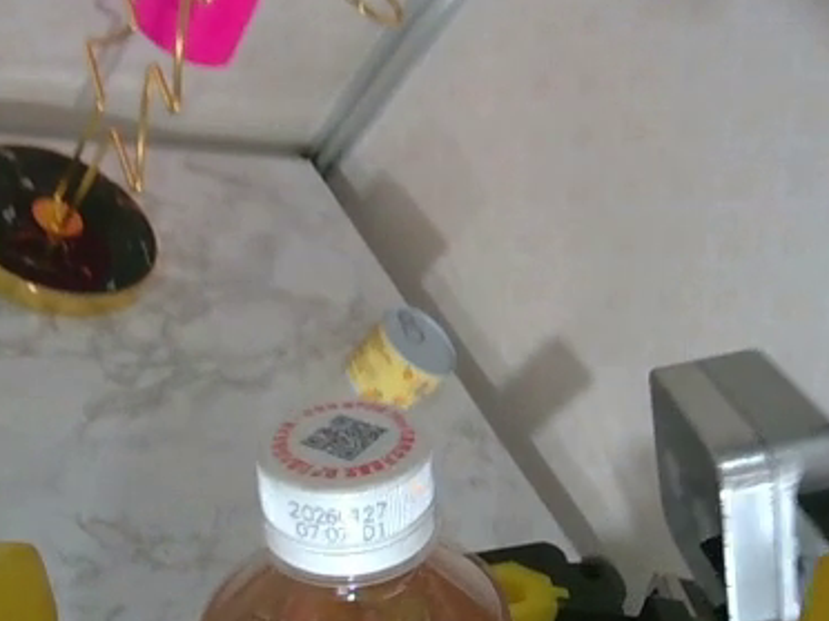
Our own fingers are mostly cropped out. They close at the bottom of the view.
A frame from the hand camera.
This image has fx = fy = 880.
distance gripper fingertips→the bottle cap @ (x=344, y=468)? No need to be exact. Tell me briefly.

The bottle cap @ (x=344, y=468) sits 5 cm from the gripper's fingertips.

